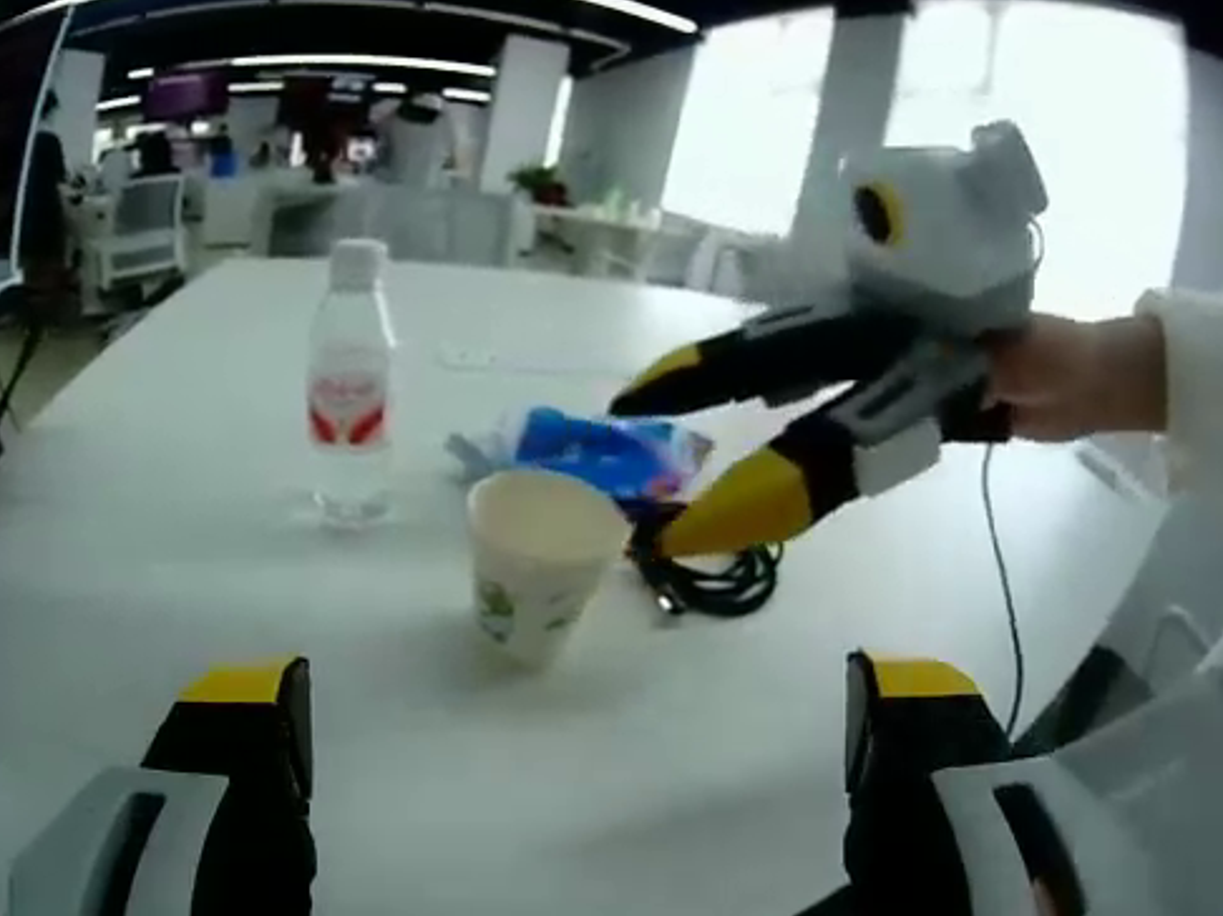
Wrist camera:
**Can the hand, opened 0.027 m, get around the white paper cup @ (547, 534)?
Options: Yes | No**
No

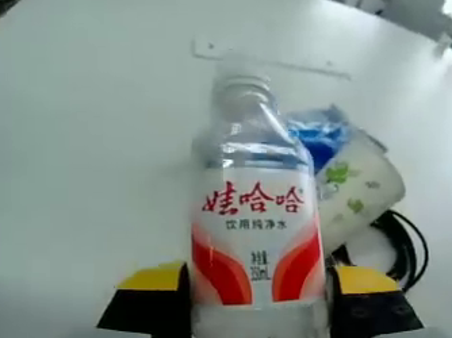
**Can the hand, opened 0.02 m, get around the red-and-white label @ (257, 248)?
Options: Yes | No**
No

